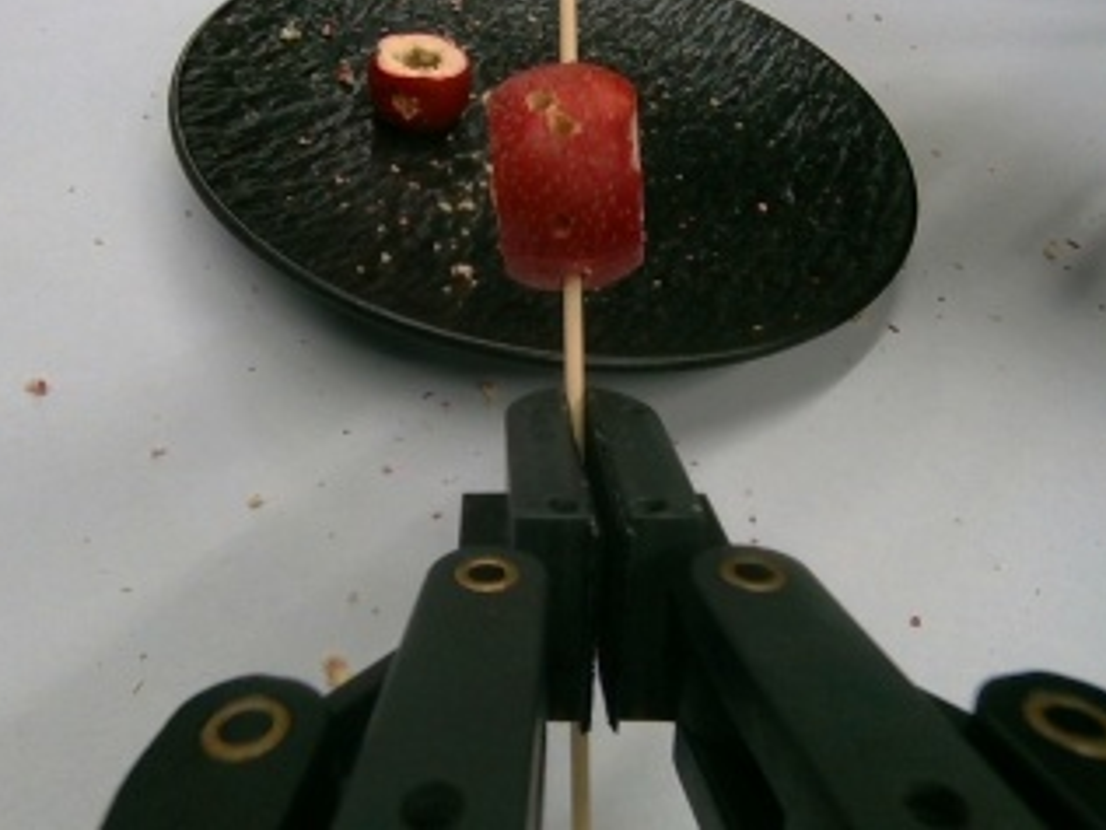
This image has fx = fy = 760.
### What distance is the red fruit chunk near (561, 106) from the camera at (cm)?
about 8.4 cm

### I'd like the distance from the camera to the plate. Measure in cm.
about 21.5 cm

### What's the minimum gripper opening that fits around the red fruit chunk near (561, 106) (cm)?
about 1.7 cm

